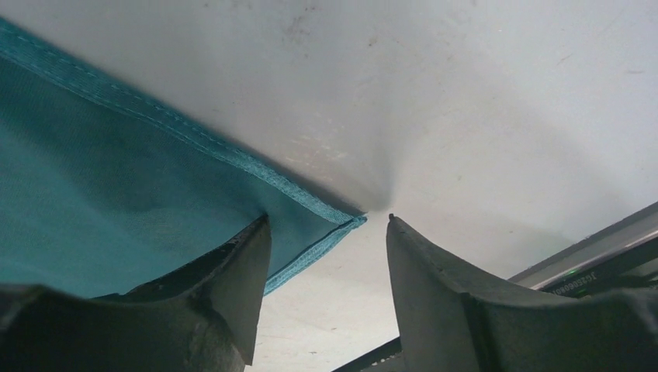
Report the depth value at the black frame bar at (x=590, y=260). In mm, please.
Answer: 214 mm from the camera.
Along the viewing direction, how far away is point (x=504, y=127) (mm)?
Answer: 126 mm, roughly.
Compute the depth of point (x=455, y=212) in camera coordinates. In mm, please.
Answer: I'd estimate 164 mm.
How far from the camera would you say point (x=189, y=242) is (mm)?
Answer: 152 mm, roughly.
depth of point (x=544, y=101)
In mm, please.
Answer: Approximately 119 mm.
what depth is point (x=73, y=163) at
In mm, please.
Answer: It's about 112 mm away.
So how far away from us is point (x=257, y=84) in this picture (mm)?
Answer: 101 mm.
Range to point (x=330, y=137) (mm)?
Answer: It's 120 mm away.
